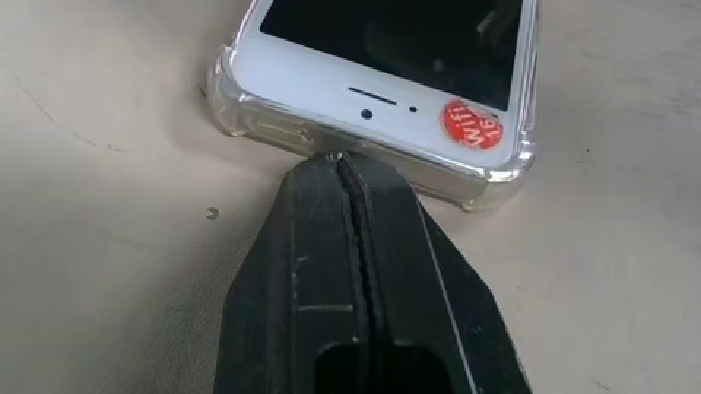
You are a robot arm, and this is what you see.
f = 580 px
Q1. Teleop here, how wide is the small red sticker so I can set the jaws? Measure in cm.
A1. about 1.2 centimetres

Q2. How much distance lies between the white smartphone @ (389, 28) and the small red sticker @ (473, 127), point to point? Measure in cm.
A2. about 2.7 centimetres

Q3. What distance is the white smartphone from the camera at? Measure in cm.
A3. about 11.6 centimetres

